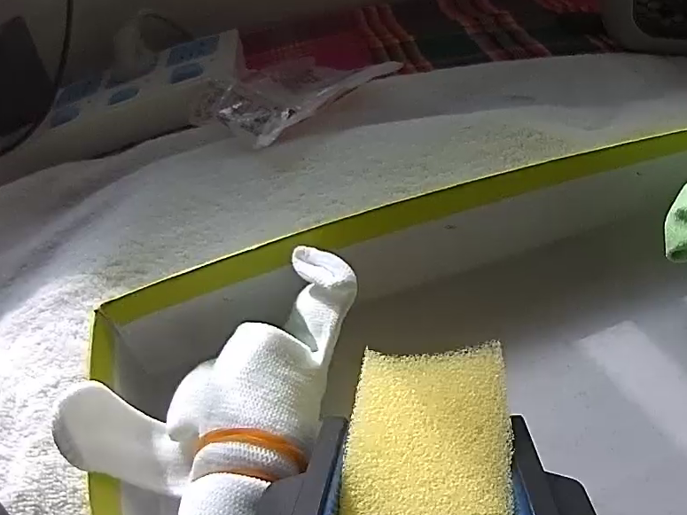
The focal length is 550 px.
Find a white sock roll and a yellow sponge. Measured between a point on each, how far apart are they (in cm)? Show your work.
White sock roll: pixel (245, 400), depth: about 11.4 cm
Yellow sponge: pixel (428, 455), depth: about 10.3 cm
Offset in the image plane: about 4.1 cm
Depth offset = 11.4 - 10.3 = 1.1 cm
Total distance = sqrt(offset in the image plane^2 + depth offset^2) = sqrt(4.1^2 + 1.1^2) = 4.2 cm
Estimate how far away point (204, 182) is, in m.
0.22
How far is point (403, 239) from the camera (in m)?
0.16
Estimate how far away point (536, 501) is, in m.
0.09
